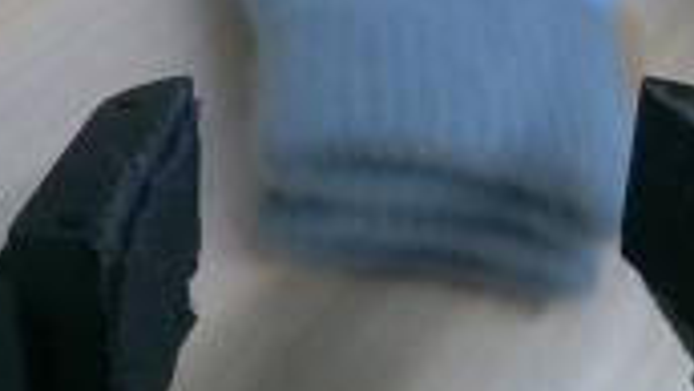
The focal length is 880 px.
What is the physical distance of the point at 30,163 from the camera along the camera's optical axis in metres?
0.135

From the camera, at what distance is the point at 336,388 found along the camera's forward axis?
0.133 meters

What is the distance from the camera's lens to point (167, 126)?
0.284 ft

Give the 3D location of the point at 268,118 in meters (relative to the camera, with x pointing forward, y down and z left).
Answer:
(0.128, -0.011, 0.012)

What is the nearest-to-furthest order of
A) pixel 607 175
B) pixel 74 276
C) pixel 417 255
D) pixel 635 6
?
pixel 74 276 → pixel 607 175 → pixel 417 255 → pixel 635 6

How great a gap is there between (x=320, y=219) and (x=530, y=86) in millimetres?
37

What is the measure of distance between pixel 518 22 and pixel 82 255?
8.6cm

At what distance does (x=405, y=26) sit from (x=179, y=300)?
0.059 metres

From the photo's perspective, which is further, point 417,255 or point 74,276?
point 417,255

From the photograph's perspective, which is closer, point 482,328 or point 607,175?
point 607,175

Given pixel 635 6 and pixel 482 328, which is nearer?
pixel 482 328

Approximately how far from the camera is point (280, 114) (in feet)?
0.415

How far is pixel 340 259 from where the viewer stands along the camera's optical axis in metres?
0.141

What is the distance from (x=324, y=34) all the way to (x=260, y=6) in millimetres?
13

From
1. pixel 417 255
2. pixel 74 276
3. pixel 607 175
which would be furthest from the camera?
pixel 417 255

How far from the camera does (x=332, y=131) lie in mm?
124

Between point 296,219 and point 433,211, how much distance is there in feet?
0.069

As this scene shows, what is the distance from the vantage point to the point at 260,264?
0.138 meters

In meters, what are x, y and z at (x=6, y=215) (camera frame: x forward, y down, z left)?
(0.131, 0.003, 0.051)

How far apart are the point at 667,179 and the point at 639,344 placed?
64 mm

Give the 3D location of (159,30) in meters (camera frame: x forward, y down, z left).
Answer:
(0.150, -0.029, 0.033)

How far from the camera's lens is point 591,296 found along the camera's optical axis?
0.491ft

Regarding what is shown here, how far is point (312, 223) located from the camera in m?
0.135
